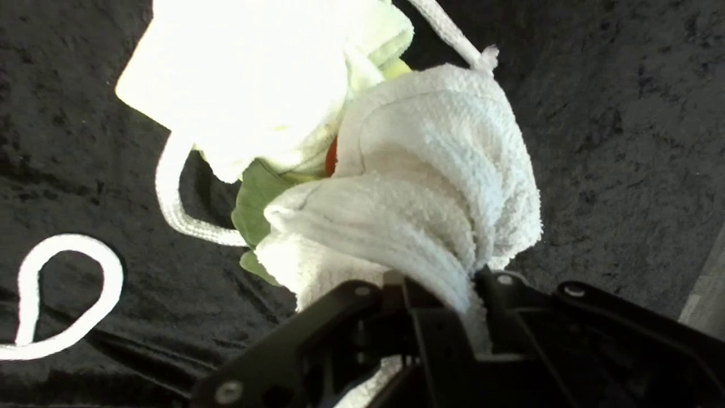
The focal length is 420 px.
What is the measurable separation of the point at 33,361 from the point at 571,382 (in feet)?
1.648

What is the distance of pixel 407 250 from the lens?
0.132 metres

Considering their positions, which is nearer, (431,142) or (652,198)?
(431,142)

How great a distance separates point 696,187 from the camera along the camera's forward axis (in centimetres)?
38.5

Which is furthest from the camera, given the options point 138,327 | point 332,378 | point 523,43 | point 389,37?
point 138,327

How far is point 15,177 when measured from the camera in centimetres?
33.7

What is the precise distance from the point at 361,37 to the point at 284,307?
264mm

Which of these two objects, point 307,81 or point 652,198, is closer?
point 307,81

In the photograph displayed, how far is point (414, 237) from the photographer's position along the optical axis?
13.5cm

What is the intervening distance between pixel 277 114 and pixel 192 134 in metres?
0.056

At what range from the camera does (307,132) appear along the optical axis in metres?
0.260

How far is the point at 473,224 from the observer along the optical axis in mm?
143

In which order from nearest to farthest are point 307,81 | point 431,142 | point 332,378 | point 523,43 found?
point 332,378
point 431,142
point 307,81
point 523,43

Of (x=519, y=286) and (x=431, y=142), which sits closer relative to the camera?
(x=519, y=286)

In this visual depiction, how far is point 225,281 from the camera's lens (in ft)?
1.284

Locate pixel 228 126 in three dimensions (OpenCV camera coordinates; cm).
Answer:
(-8.6, -5.1, 26.2)

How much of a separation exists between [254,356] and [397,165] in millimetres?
87

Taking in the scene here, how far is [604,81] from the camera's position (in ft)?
1.109

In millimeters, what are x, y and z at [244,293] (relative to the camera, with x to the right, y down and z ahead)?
(-114, 84, 399)

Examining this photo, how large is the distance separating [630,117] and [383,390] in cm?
36.3

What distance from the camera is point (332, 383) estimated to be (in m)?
0.113

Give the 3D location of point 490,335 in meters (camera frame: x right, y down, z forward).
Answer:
(0.039, 0.040, 0.127)

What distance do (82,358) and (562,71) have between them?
51.0cm
